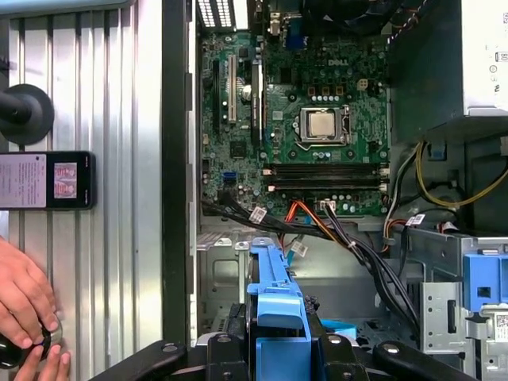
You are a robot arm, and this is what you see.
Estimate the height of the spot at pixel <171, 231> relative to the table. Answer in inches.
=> ~6.8 inches.
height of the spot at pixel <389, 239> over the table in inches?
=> ~1.7 inches.
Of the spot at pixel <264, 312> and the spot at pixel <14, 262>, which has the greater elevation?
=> The spot at pixel <264, 312>.
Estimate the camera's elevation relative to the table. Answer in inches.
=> ~16.7 inches.
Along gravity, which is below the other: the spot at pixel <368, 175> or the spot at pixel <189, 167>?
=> The spot at pixel <368, 175>.
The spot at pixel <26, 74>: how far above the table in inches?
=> ~0.0 inches.
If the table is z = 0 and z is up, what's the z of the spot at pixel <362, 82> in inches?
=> ~0.9 inches.
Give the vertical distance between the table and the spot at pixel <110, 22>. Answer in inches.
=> ~0.0 inches.
